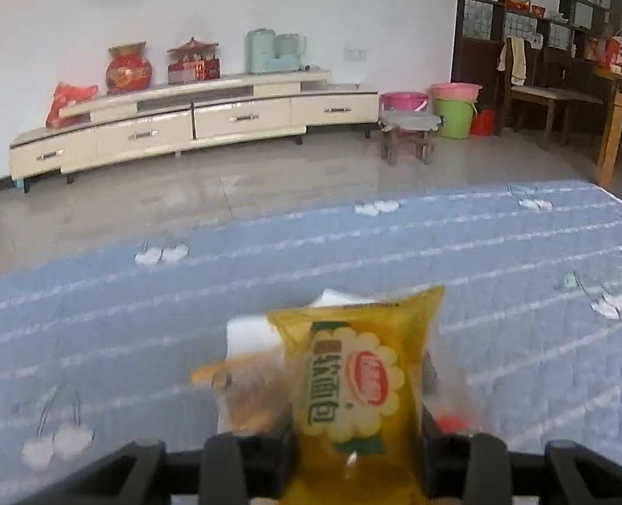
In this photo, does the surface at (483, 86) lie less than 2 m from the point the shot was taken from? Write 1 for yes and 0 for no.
0
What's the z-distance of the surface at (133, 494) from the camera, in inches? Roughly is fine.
Somewhere near 3 in.
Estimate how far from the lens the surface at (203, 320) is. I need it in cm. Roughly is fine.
Close to 38 cm.
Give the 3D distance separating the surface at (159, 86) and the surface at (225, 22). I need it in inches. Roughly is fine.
It comes to 21 in.
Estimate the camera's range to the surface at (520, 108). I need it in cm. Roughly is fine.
Roughly 274 cm from the viewpoint.
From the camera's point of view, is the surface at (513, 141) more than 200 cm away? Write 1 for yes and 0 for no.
1
